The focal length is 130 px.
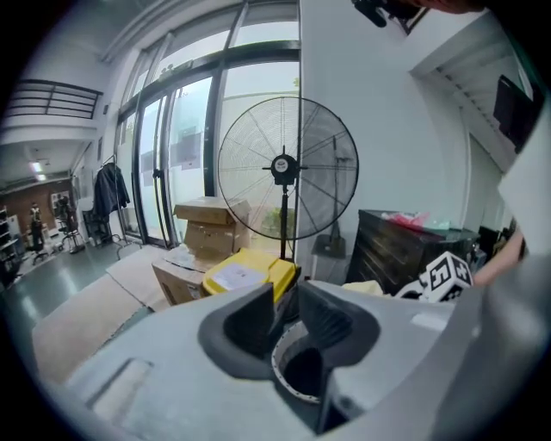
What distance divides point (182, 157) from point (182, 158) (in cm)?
2.2

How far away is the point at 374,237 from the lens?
568 mm

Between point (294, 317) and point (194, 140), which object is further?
point (194, 140)

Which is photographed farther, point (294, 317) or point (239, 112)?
point (239, 112)

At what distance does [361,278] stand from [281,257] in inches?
20.82

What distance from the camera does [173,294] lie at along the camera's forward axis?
0.670 metres

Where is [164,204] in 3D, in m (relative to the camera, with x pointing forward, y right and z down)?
(1.460, -1.601, -0.203)

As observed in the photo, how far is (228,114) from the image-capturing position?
1.155 metres

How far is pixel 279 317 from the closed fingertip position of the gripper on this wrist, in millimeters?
727

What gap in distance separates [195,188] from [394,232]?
1.837 m

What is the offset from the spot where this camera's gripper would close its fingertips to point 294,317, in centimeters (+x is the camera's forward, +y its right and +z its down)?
(75.4, 10.3, 71.0)

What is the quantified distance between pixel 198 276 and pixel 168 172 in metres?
1.577

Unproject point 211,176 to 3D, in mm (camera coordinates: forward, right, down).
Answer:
(1287, -747, -471)

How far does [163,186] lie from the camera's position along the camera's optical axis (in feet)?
4.562

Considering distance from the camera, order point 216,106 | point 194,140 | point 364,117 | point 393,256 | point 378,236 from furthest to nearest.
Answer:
point 194,140 → point 216,106 → point 364,117 → point 378,236 → point 393,256

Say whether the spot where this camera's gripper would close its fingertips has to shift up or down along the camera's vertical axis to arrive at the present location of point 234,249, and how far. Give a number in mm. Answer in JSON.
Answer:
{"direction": "down", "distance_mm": 175}

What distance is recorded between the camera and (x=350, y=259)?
0.833m

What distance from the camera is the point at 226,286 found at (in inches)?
19.61

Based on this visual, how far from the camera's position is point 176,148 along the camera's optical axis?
1278 millimetres

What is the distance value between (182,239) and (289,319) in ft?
5.847

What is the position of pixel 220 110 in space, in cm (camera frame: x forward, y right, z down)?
(113.5, -66.2, -122.3)

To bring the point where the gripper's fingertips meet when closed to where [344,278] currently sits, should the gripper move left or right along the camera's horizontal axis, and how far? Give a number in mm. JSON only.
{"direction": "right", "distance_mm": 503}

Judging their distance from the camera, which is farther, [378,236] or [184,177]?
[184,177]

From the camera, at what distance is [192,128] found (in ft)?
3.911

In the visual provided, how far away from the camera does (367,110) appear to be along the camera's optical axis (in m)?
0.752

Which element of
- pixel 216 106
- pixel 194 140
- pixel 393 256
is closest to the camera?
pixel 393 256

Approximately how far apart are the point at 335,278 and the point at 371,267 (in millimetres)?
413
